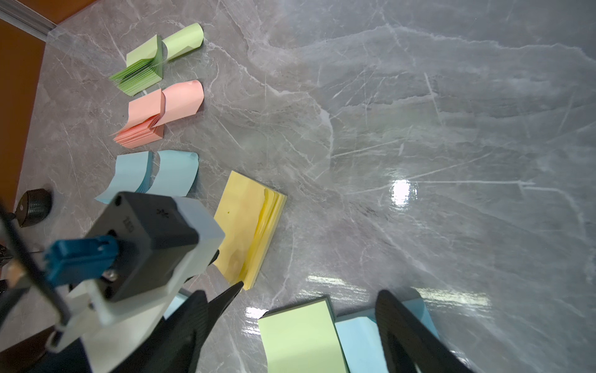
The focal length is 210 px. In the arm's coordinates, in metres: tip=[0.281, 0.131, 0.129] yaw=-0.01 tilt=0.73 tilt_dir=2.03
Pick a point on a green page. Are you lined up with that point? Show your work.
Green page: pixel (299, 334)
Spot straight below the gripper: (338, 259)
Error right in the picture ≈ -0.037 m
Error up in the picture ≈ -0.067 m
Picture right, in the arm's axes = (cos(yaw), sin(yaw)) = (cos(-0.01), sin(-0.01)) = (1.000, -0.010)
Picture up, in the arm's axes = (-sin(yaw), cos(yaw)) = (0.010, 1.000)
Move = error right * picture right + error up * picture up = -0.037 * (1.000, -0.010) + (-0.067) * (0.010, 1.000) = (-0.038, -0.067) m
Goal = tip + move = (0.281, 0.131) + (-0.038, -0.067) = (0.243, 0.064) m
Length of the move = sqrt((-0.038)^2 + (-0.067)^2) = 0.077 m
Lined up (within 0.02 m)? 0.077 >= 0.02, so no
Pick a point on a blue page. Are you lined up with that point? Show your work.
Blue page: pixel (178, 163)
Spot straight below the gripper: (338, 259)
Error right in the picture ≈ -0.219 m
Error up in the picture ≈ 0.106 m
Picture right, in the arm's axes = (cos(yaw), sin(yaw)) = (cos(-0.01), sin(-0.01)) = (1.000, -0.010)
Picture up, in the arm's axes = (-sin(yaw), cos(yaw)) = (0.010, 1.000)
Move = error right * picture right + error up * picture up = -0.219 * (1.000, -0.010) + 0.106 * (0.010, 1.000) = (-0.218, 0.108) m
Goal = tip + move = (0.281, 0.131) + (-0.218, 0.108) = (0.063, 0.239) m
Length of the move = sqrt((-0.218)^2 + 0.108^2) = 0.243 m
Lined up (within 0.02 m)? 0.243 >= 0.02, so no
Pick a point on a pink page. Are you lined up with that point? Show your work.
Pink page: pixel (185, 95)
Spot straight below the gripper: (338, 259)
Error right in the picture ≈ -0.216 m
Error up in the picture ≈ 0.202 m
Picture right, in the arm's axes = (cos(yaw), sin(yaw)) = (cos(-0.01), sin(-0.01)) = (1.000, -0.010)
Picture up, in the arm's axes = (-sin(yaw), cos(yaw)) = (0.010, 1.000)
Move = error right * picture right + error up * picture up = -0.216 * (1.000, -0.010) + 0.202 * (0.010, 1.000) = (-0.214, 0.204) m
Goal = tip + move = (0.281, 0.131) + (-0.214, 0.204) = (0.067, 0.335) m
Length of the move = sqrt((-0.214)^2 + 0.204^2) = 0.296 m
Lined up (within 0.02 m)? 0.296 >= 0.02, so no
